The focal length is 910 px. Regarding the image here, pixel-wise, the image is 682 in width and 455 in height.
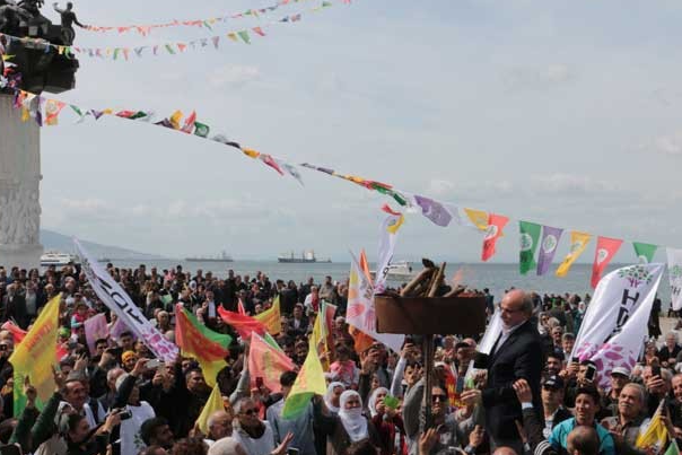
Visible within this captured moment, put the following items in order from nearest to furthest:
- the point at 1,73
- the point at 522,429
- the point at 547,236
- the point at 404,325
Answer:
the point at 404,325
the point at 522,429
the point at 547,236
the point at 1,73

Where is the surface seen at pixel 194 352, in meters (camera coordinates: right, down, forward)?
(-1.63, 1.40, 10.07)

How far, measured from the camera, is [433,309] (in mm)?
5214

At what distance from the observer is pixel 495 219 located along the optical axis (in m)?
12.9

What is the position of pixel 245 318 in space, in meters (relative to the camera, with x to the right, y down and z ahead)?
(-1.27, 1.22, 12.07)

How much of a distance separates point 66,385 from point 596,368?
233 inches

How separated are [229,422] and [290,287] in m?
18.5

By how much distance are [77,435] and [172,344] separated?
13.4 ft

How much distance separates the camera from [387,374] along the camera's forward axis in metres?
11.3

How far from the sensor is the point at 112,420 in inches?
232

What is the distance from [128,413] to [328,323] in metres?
5.97

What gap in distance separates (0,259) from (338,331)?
1779 cm

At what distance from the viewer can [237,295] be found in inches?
914

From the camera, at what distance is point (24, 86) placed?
27.7 m

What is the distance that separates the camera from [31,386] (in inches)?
291

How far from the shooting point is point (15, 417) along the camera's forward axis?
7416 mm

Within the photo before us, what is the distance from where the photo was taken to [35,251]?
2978 centimetres

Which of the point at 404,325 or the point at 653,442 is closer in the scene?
the point at 404,325

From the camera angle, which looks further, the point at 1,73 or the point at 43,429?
the point at 1,73

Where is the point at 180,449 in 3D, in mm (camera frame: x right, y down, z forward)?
(-933, 1292, 5210)

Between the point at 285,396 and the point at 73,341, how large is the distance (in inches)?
242

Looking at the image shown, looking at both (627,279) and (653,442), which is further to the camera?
(627,279)

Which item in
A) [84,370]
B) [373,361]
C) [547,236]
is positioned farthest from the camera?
[547,236]
